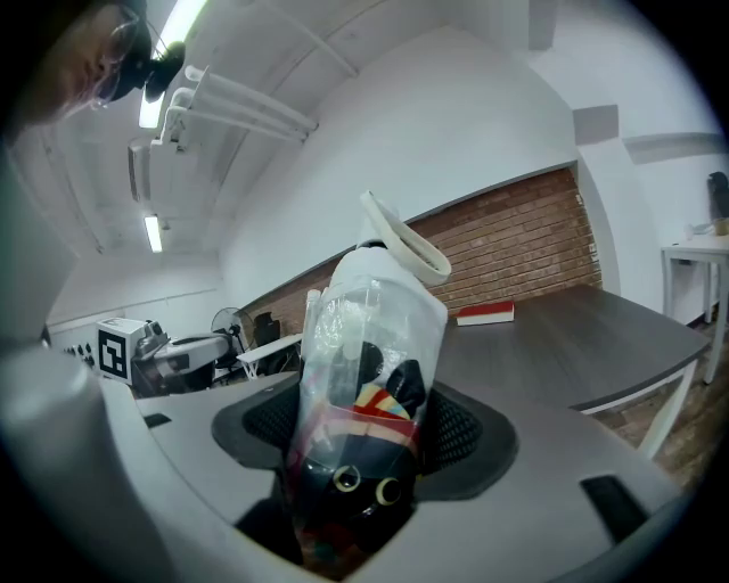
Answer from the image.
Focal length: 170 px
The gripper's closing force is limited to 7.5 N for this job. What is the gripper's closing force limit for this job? The closing force limit is 7.5 N.
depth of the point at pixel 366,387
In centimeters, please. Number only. 5.6
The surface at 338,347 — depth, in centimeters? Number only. 6.3
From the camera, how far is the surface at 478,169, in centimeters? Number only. 77.2
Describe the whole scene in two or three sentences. A wide, fisheye view shows a clear bottle-like item with a white top and a black cartoon design, held between dark gripper pads. Behind it are a dark-topped table with a red and white object on it, a wall that is part brick and part white, and ceiling lights. Part of a person's face with glasses shows at the upper left, and there is robotic equipment with a black and white square marker on the left.
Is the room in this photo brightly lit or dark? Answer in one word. Bright
